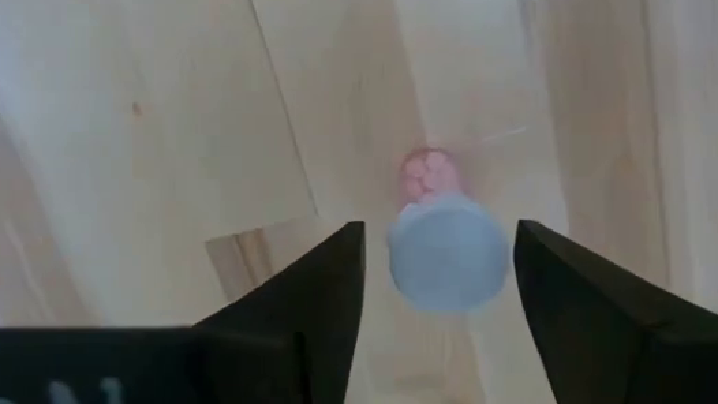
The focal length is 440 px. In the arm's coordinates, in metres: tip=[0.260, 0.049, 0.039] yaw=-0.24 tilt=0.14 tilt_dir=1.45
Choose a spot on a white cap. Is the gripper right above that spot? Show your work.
White cap: at (449, 253)
Spot straight below the gripper: (444, 239)
Error right in the picture ≈ 0.000 m
Error up in the picture ≈ 0.002 m
Picture right, in the arm's axes = (cos(yaw), sin(yaw)) = (cos(-0.24), sin(-0.24)) = (0.971, -0.238)
Picture up, in the arm's axes = (-sin(yaw), cos(yaw)) = (0.238, 0.971)
Move = error right · picture right + error up · picture up = 0.000 · (0.971, -0.238) + 0.002 · (0.238, 0.971) = (0.000, 0.002) m
Goal = tip + move = (0.260, 0.049) + (0.000, 0.002) = (0.260, 0.051) m
Distance to move = √(0.000² + 0.002²) = 0.002 m
Lined up (within 0.02 m)? 0.002 < 0.02, so yes
